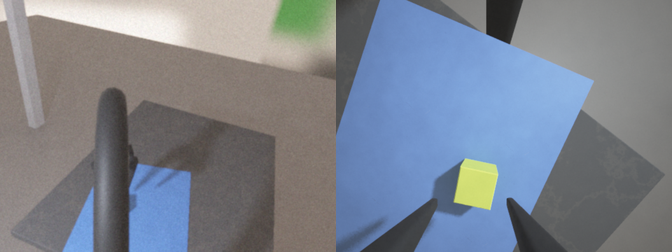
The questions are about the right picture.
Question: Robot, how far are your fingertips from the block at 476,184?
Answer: around 5.6 cm

